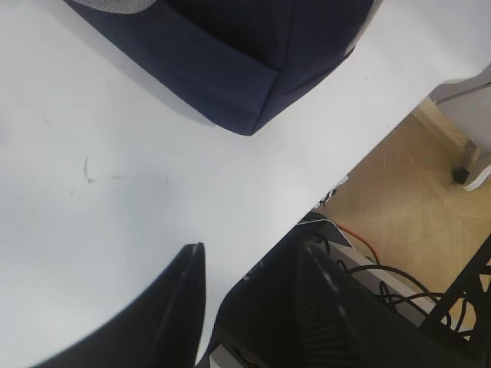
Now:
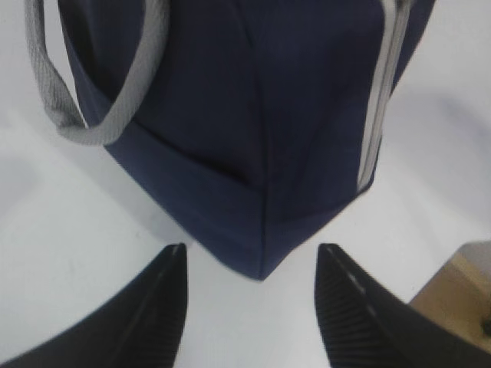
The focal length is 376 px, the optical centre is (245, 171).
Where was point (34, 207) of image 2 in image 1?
out of view
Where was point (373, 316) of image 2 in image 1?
on the gripper
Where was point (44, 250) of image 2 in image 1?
[18, 107]
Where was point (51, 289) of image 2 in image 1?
[34, 144]
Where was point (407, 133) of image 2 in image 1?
out of view
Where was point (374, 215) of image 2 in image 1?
[354, 59]
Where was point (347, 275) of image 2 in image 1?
on the gripper
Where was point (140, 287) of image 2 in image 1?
on the gripper
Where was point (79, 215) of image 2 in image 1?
[46, 70]
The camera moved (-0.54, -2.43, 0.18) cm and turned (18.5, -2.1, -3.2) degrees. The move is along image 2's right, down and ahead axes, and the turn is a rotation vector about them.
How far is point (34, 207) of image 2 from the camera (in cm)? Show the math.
Same point in image 1: out of view, so can't triangulate
Depth: about 31.6 cm
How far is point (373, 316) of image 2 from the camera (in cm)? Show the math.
Same point in image 1: it moves with the camera, so can't triangulate
Depth: about 7.7 cm
